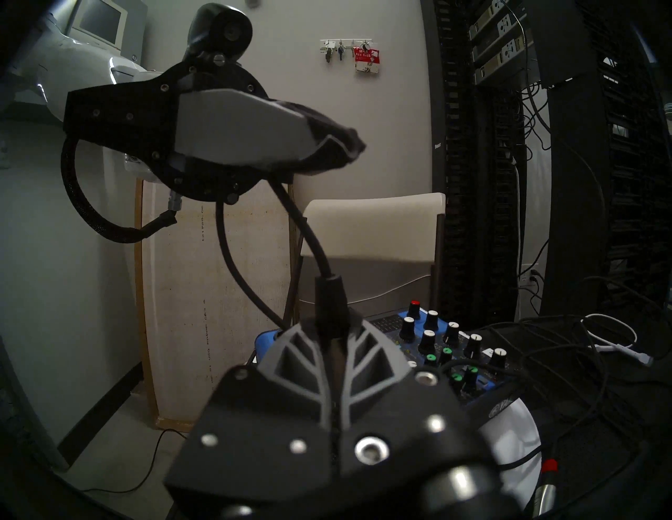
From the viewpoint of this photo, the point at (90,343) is 34in away.
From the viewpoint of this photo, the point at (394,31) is 37in away.
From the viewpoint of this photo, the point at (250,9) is 36in away.
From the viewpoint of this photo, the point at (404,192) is 42in away.
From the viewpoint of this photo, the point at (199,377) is 37in away.
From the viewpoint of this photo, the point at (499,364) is 7in away.
